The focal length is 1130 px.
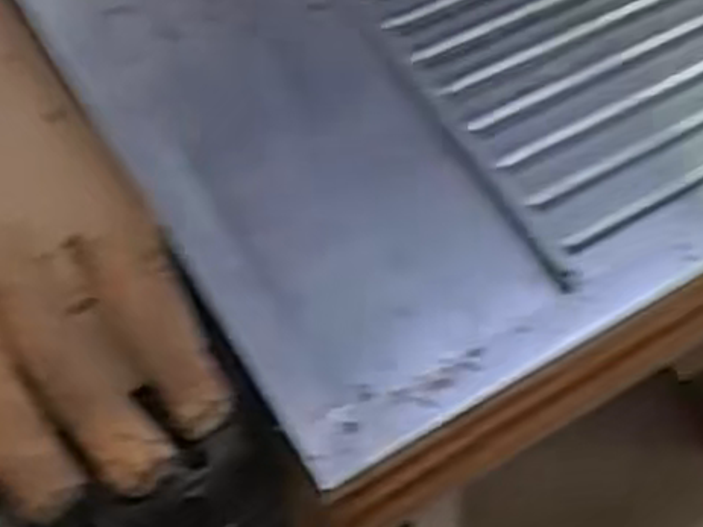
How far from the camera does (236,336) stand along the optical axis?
766 mm

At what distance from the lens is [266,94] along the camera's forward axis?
904 millimetres

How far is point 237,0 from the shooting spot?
0.952 metres

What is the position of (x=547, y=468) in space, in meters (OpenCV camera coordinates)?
(0.240, 0.251, 1.373)

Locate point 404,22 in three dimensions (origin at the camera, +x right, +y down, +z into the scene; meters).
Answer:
(0.045, -0.200, 0.936)

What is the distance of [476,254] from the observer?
2.754 ft

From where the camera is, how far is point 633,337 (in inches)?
31.47

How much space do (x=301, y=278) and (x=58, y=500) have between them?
23.8 cm

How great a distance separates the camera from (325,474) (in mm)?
707

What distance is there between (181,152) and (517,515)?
0.713m

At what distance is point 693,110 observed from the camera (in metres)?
0.900

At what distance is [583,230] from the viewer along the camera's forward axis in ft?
2.761

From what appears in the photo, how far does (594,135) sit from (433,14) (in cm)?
17.1

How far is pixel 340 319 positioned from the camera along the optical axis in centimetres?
82.2

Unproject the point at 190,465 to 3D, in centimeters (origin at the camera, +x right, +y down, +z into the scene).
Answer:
(-9.7, 12.4, 71.6)

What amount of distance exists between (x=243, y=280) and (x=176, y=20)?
273 mm
